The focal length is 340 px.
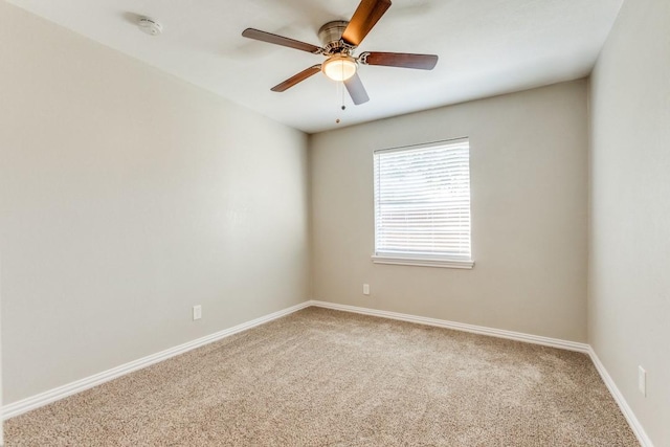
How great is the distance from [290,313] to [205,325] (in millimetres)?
1184

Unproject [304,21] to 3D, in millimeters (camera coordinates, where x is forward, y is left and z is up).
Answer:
(2133, 195, 1275)

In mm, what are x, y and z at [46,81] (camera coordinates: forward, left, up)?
(2156, 1841, 909)

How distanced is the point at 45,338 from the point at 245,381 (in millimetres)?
1287

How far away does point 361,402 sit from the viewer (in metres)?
2.13

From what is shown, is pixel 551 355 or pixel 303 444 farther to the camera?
pixel 551 355

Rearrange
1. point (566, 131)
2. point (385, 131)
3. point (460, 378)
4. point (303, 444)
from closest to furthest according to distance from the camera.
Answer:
1. point (303, 444)
2. point (460, 378)
3. point (566, 131)
4. point (385, 131)

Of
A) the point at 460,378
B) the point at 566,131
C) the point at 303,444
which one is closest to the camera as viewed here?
the point at 303,444

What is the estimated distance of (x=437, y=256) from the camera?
3.63m

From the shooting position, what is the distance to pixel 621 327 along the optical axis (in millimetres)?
2072

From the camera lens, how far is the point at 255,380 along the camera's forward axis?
2.41 metres

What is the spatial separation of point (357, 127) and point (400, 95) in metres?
0.95

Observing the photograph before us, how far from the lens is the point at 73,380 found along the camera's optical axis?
2.25 metres

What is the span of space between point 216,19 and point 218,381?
242 cm

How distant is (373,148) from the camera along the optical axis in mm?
4043

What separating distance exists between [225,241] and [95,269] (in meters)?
1.16

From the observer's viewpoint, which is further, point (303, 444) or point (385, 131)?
point (385, 131)

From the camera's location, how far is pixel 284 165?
4121 millimetres

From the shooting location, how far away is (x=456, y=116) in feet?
11.5

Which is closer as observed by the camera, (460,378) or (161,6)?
(161,6)

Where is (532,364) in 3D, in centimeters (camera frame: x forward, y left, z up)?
(263, -154, -110)

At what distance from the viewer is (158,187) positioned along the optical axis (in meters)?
2.77

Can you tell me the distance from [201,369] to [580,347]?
10.3ft
